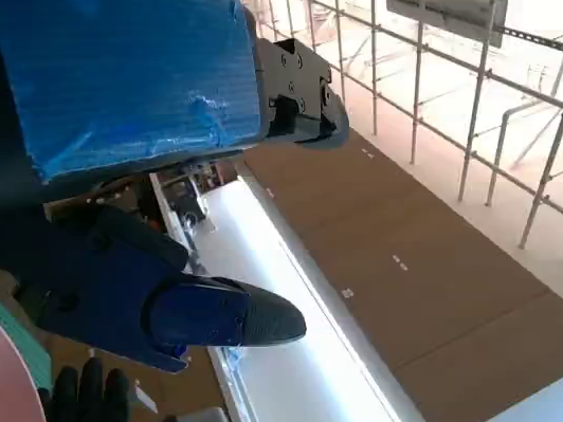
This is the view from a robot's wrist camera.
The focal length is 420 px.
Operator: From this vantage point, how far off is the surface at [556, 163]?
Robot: Around 241.3 cm.
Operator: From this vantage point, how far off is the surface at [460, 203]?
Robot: Around 276.8 cm.
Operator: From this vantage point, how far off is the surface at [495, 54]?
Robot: Around 255.6 cm.
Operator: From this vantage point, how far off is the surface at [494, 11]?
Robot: Around 243.2 cm.
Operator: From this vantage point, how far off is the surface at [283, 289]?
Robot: Around 247.9 cm.
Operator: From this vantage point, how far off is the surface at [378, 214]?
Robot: Around 245.1 cm.
